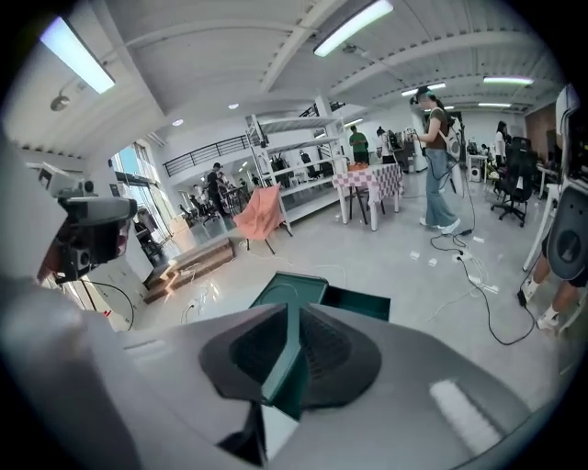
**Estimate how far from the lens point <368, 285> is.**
102 cm

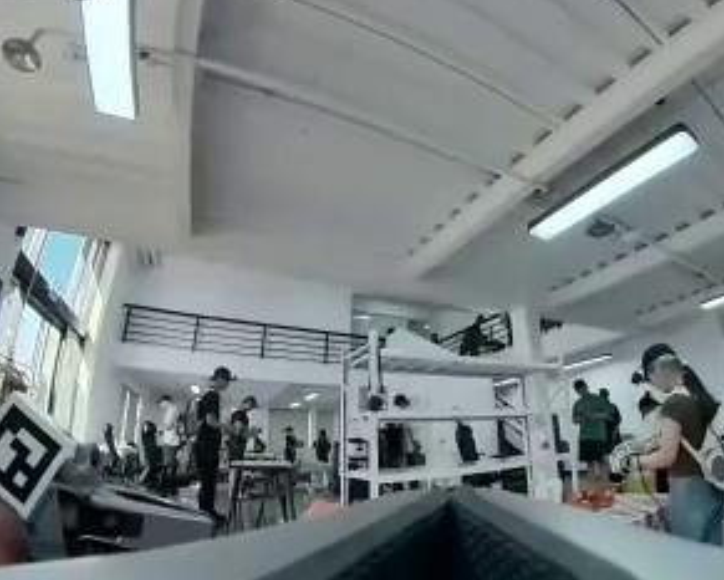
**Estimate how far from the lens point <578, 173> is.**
215 cm

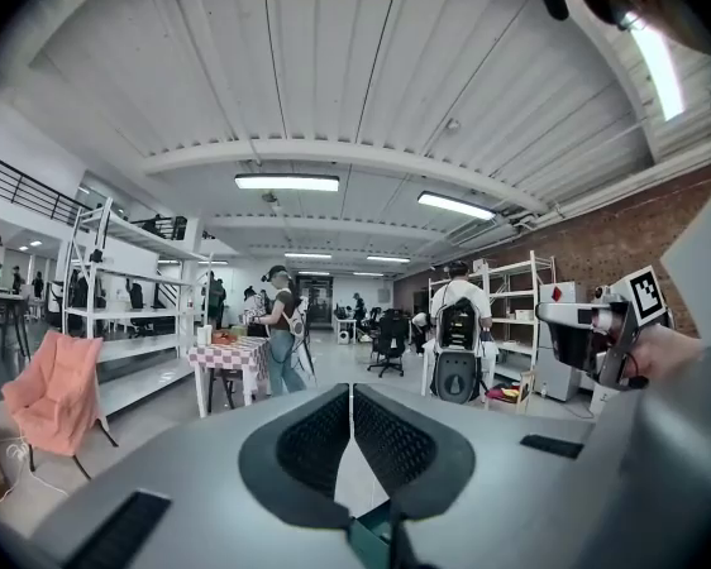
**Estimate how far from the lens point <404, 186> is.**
249 cm

